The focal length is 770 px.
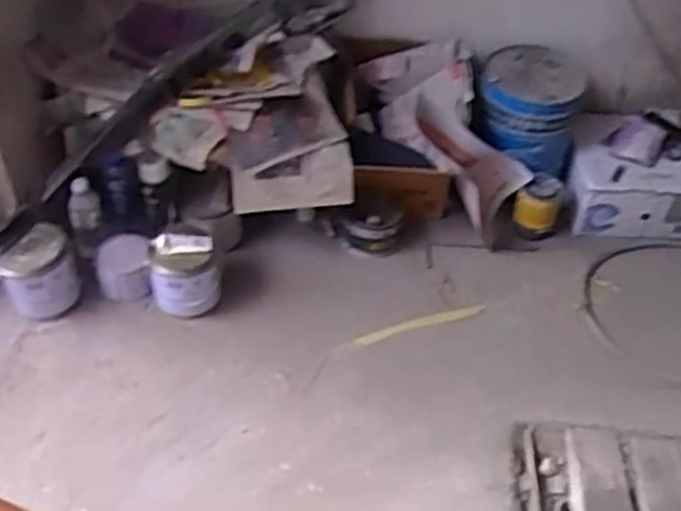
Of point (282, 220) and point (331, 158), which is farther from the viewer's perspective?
point (282, 220)

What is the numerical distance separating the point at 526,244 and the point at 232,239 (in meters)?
0.793

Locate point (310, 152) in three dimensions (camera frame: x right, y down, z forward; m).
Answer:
(-0.068, -0.235, 1.755)

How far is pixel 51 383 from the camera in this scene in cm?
165.6

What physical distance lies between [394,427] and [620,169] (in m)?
0.999

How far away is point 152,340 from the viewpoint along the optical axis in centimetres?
173.0

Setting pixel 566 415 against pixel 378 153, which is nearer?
pixel 566 415

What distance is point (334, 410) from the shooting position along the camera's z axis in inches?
63.32

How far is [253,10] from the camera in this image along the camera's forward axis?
6.207 feet

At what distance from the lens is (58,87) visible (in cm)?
170.7

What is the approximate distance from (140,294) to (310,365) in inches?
17.45

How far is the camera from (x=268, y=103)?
1.741 metres

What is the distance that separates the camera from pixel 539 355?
1816mm

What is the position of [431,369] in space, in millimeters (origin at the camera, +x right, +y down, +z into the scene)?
(205, 257, 1729)

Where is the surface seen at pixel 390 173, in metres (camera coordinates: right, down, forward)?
(0.124, -0.205, 1.910)

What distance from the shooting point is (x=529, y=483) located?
1.595 meters

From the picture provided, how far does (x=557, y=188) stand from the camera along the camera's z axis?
209.5cm

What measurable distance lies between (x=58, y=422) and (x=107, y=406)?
0.356 ft

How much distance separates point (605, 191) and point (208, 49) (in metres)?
1.114

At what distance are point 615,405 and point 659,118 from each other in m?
0.947

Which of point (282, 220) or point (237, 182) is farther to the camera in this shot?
point (282, 220)
